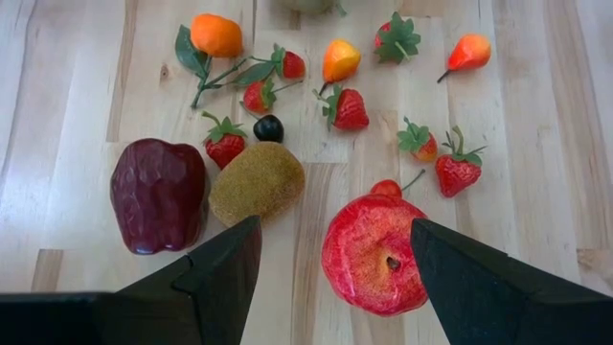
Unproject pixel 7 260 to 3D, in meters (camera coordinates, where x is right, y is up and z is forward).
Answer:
(-0.257, -0.072, 0.262)

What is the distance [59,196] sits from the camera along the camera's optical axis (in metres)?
0.270

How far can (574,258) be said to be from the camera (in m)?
0.237

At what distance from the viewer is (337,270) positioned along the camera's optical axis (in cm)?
19.0

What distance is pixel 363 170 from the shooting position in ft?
0.853

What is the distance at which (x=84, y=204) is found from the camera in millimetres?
268

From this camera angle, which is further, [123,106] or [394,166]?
[123,106]

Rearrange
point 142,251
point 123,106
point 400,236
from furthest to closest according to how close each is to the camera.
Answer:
point 123,106 → point 142,251 → point 400,236

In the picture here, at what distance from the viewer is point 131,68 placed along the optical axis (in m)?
0.291

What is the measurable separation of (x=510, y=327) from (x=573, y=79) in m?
0.299

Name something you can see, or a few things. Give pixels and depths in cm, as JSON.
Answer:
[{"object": "big red pomegranate", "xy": [373, 254], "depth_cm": 18.3}]

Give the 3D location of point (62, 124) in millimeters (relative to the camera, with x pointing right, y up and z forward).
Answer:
(-228, 48, 284)

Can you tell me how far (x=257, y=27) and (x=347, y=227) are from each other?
0.213 metres

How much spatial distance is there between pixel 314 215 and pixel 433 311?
11.8 cm

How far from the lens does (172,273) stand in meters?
0.066

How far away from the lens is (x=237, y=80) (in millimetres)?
279

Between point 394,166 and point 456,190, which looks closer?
point 456,190
